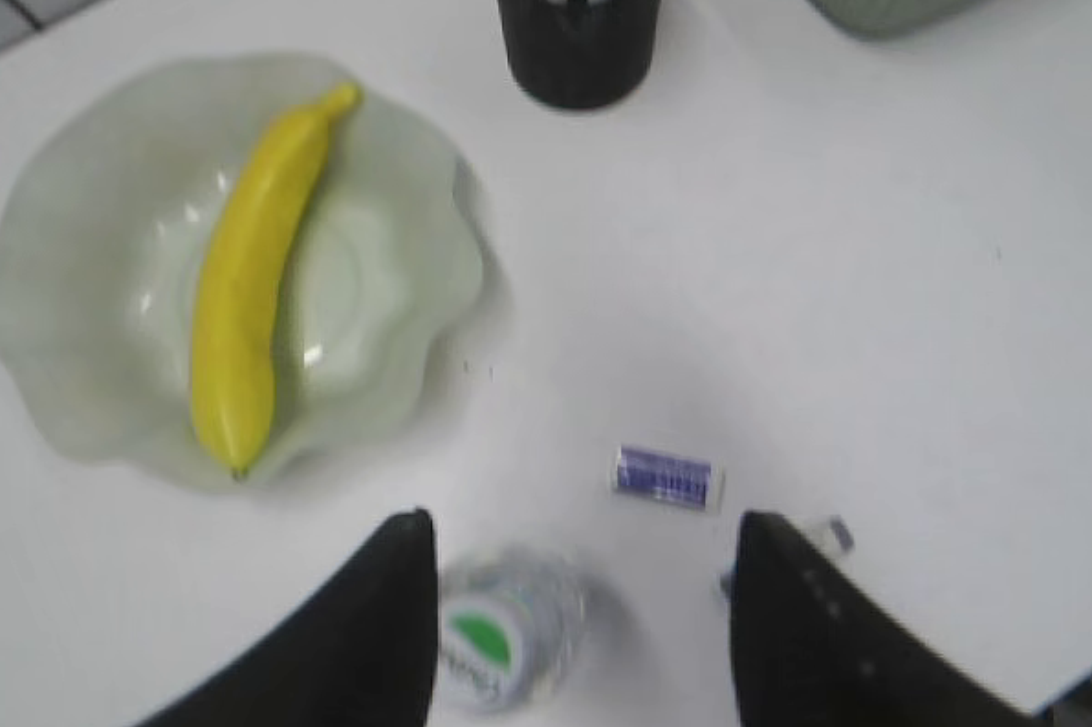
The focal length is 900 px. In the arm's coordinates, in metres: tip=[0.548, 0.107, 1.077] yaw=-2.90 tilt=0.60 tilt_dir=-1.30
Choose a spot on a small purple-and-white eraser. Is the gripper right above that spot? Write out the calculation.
Small purple-and-white eraser: at (671, 475)
Where the gripper would land: (584, 561)
Offset right in the picture ≈ 0.042 m
Offset up in the picture ≈ 0.040 m
Picture right, in the arm's axes = (cos(yaw), sin(yaw)) = (cos(-2.90), sin(-2.90)) = (-0.971, -0.239)
Picture up, in the arm's axes = (-sin(yaw), cos(yaw)) = (0.239, -0.971)
Move = offset right × picture right + offset up × picture up = 0.042 × (-0.971, -0.239) + 0.040 × (0.239, -0.971) = (-0.031, -0.049) m
Target = tip + move = (0.548, 0.107) + (-0.031, -0.049) = (0.517, 0.058) m
Distance to move = √((-0.031)² + (-0.049)²) = 0.058 m
Lined up (within 0.02 m)? 0.058 ≥ 0.02, so no
